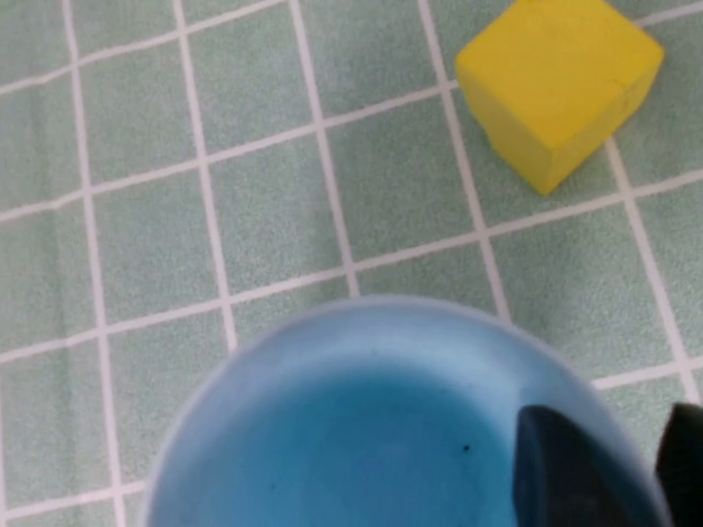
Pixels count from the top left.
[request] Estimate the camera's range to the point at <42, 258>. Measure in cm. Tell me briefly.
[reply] The range from the camera to the point at <42, 258> is 25.8 cm.
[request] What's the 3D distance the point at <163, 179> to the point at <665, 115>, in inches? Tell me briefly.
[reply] The distance from the point at <163, 179> to the point at <665, 115> is 6.9 in.
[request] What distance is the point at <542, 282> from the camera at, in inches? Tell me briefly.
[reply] The z-distance from the camera to the point at <542, 282> is 8.3 in.
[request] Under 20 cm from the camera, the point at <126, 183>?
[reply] no
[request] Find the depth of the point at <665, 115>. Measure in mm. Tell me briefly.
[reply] Seen from the camera, the point at <665, 115> lies at a depth of 214 mm.
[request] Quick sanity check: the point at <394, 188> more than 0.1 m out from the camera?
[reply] yes
